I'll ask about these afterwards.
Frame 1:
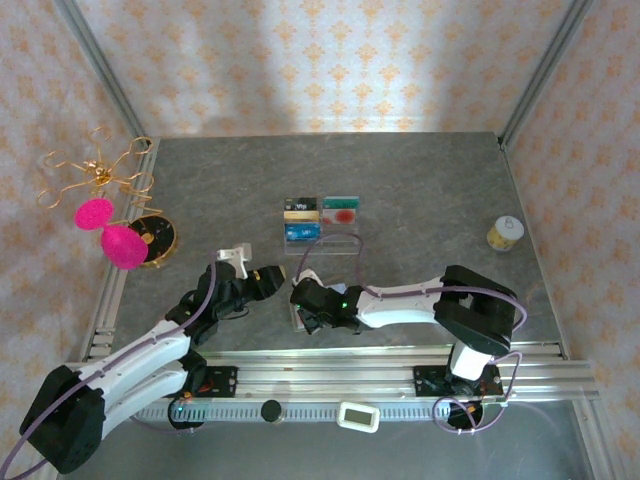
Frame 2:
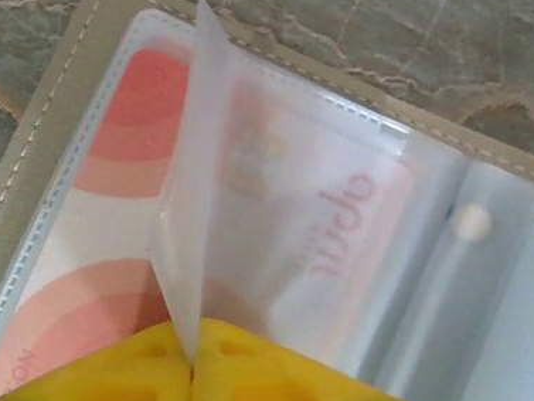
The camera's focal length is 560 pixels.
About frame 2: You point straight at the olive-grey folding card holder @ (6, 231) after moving 4 cm left and 1 cm up.
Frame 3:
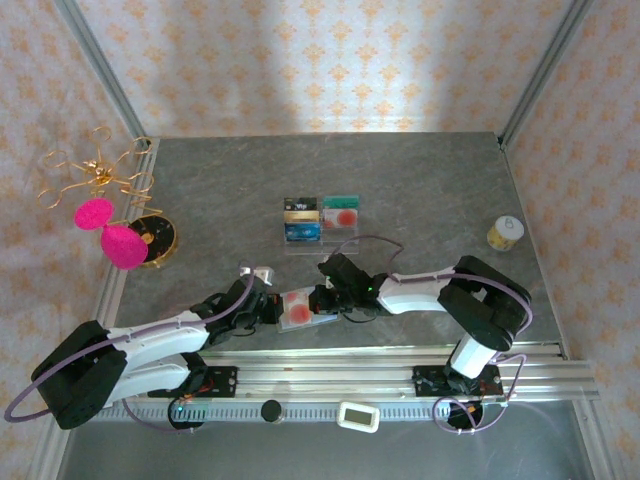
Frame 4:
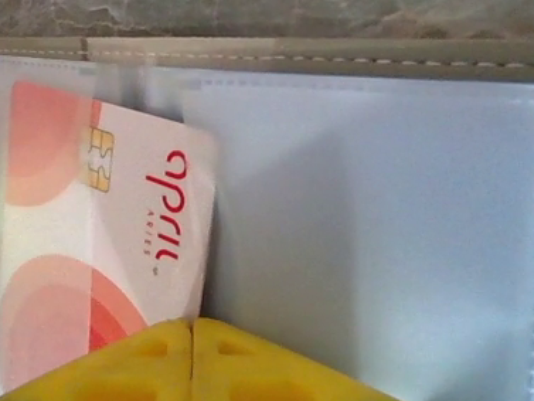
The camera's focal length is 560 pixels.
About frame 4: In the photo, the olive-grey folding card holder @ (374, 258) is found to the right of the gripper.
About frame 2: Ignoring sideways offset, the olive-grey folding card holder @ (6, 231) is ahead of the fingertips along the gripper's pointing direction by 2 cm.
